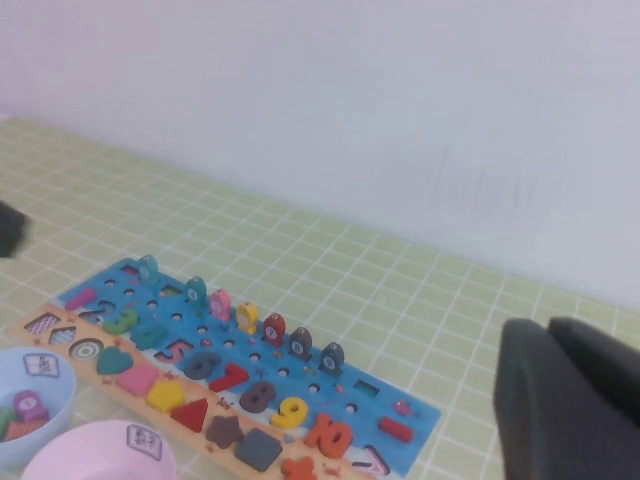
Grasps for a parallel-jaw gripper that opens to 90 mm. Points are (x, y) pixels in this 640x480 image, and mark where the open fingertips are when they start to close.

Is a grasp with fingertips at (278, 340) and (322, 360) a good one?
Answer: No

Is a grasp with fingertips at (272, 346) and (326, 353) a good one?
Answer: No

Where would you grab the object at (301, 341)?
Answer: [[284, 343], [315, 357]]

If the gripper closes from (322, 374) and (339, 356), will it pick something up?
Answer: Yes

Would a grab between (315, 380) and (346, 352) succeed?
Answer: Yes

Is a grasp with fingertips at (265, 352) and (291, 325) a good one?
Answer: Yes

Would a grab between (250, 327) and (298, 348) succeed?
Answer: No

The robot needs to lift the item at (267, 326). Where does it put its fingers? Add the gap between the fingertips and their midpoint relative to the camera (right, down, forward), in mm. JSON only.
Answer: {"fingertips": [[256, 339], [290, 331]], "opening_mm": 41, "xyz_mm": [-44, 100, 684]}

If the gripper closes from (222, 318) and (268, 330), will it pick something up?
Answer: No

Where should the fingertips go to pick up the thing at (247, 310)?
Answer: [[230, 328], [263, 319]]

